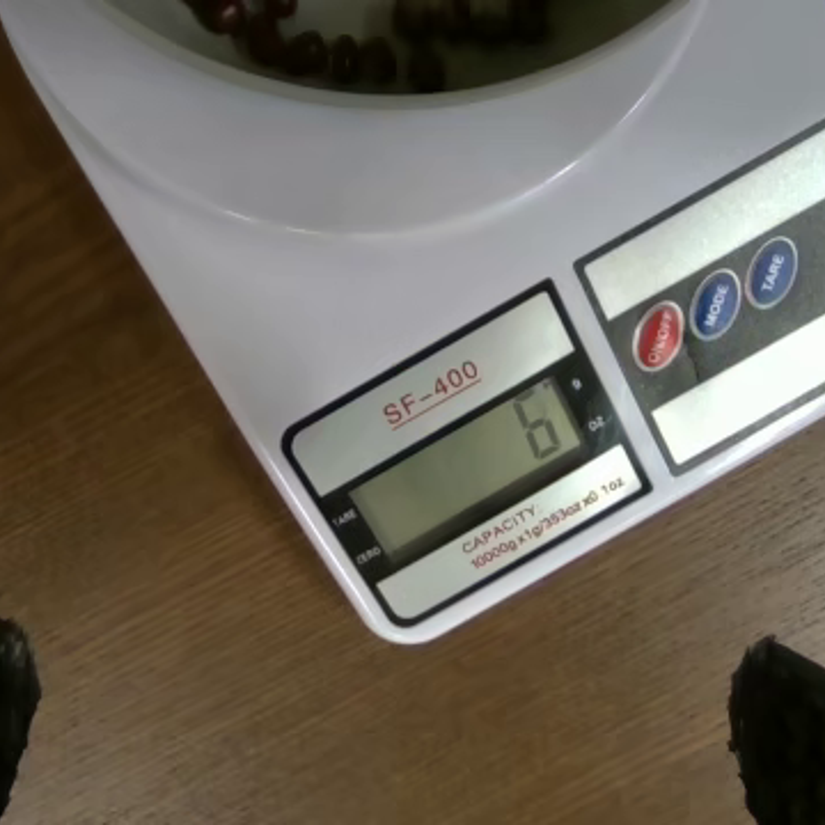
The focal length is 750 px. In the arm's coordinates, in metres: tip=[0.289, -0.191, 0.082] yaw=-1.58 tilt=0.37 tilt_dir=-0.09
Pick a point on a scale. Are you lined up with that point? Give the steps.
Scale: pixel (530, 285)
Spot straight below the gripper: (382, 536)
Offset right in the image: about 0.031 m
Offset up in the image: about 0.056 m
Image right, in the arm's axes = (cos(yaw), sin(yaw)) = (cos(-1.58), sin(-1.58)) = (-0.009, -1.000)
Image up, in the arm's axes = (-sin(yaw), cos(yaw)) = (1.000, -0.009)
Move = offset right * image right + offset up * image up = 0.031 * (-0.009, -1.000) + 0.056 * (1.000, -0.009) = (0.056, -0.032) m
Target = tip + move = (0.289, -0.191) + (0.056, -0.032) = (0.345, -0.223) m
Distance to move = sqrt(0.056^2 + (-0.032)^2) = 0.064 m
Lined up (within 0.02 m)? 0.064 >= 0.02, so no
